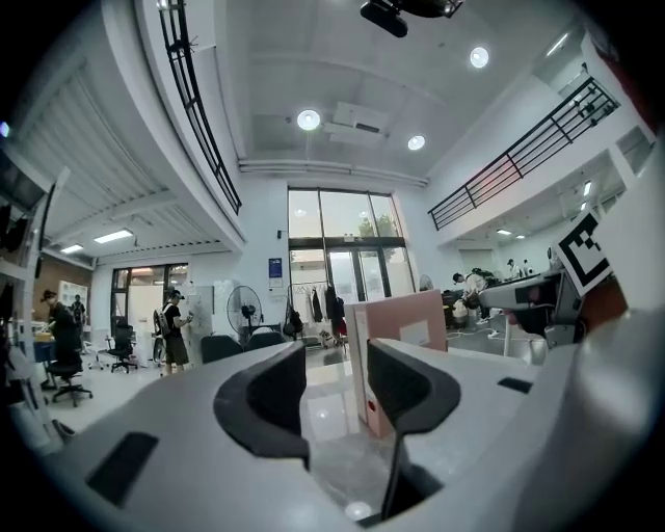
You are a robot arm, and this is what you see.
**Question:** Find the pink boxes. Give the pixel, then the depth in centimetres.
**Answer:** (416, 322), 32 cm

**Question:** Depth of the spot at (415, 282) from the viewer? In centimetres, please.
**Answer:** The spot at (415, 282) sits about 425 cm away.

**Question:** Quick sanity check: the spot at (217, 142) more than 99 cm out from the camera? (yes/no)
**Answer:** Yes

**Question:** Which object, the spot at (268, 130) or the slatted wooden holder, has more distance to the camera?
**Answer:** I can't find the slatted wooden holder in this picture.

